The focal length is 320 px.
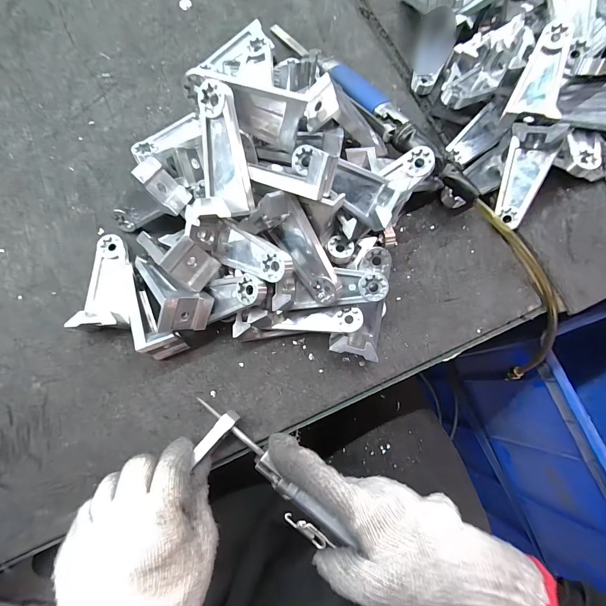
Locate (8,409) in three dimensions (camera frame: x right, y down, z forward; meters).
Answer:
(-0.267, 0.096, 0.289)

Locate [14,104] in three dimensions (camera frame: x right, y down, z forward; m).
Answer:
(-0.327, -0.225, 0.363)

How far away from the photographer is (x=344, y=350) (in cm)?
28.0

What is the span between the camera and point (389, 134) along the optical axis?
1.062 ft

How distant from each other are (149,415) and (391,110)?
14.91 inches

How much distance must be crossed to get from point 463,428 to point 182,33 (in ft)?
2.959

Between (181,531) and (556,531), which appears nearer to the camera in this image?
(181,531)

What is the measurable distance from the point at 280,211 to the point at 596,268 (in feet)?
1.066

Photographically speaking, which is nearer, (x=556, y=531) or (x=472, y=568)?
(x=472, y=568)

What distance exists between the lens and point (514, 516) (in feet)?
2.360

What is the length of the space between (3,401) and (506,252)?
0.504m

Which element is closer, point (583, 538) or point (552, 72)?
point (552, 72)

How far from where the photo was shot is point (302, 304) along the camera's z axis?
11.15 inches

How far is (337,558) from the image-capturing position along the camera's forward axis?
230 mm

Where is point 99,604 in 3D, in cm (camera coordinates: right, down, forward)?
(-12.3, 18.3, 19.3)

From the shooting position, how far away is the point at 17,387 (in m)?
0.292

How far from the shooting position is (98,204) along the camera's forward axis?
339mm

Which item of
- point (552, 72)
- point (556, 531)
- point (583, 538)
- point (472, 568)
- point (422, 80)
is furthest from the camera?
point (556, 531)

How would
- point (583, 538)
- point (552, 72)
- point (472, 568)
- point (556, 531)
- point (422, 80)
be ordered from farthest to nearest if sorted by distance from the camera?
point (556, 531)
point (583, 538)
point (422, 80)
point (552, 72)
point (472, 568)

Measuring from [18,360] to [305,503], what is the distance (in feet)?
0.953

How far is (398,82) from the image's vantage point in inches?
14.97

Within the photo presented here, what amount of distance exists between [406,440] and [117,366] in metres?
0.330

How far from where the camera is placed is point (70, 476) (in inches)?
10.96
